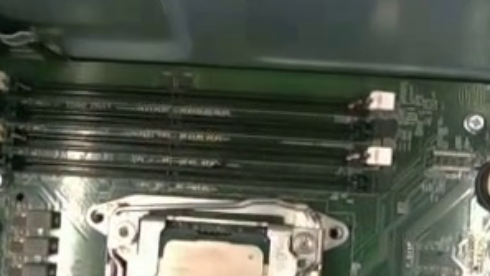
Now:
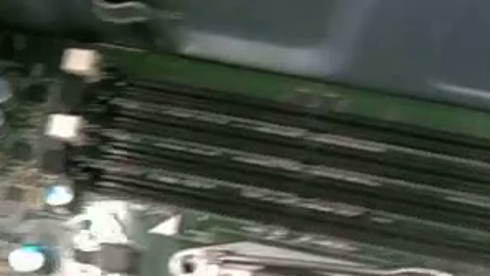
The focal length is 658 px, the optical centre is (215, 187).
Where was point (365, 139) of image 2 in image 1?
[215, 106]
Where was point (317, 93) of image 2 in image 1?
[177, 74]
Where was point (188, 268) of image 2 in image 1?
[97, 219]
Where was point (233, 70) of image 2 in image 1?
[112, 65]
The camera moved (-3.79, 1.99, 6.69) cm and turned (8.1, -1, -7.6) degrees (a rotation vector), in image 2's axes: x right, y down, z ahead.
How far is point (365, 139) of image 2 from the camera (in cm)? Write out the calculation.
In image 1: (215, 106)
Lens distortion: small
With the camera's turn undone = (215, 106) rotated by (-8.1, 1, 7.6) degrees = (231, 201)
Parallax in x = 231 - 365 = -134 px
Pixels from centre = 231 - 215 = 16 px
Depth = (focal length * move right - pixels from centre * move ahead) / parallax = (658 * (-3.79) - 16 * 6.69) / (-134) = (-2493.82 - 107.04) / (-134) = -2600.86 / (-134) = 19.4 cm
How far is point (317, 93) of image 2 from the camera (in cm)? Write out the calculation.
In image 1: (177, 74)
Lens distortion: small
With the camera's turn undone = (177, 74) rotated by (-8.1, 1, 7.6) degrees = (198, 165)
Parallax in x = 198 - 317 = -119 px
Pixels from centre = 198 - 215 = -17 px
Depth = (focal length * move right - pixels from centre * move ahead) / parallax = (658 * (-3.79) - (-17) * 6.69) / (-119) = (-2493.82 - (-113.73)) / (-119) = -2380.09 / (-119) = 20.0 cm
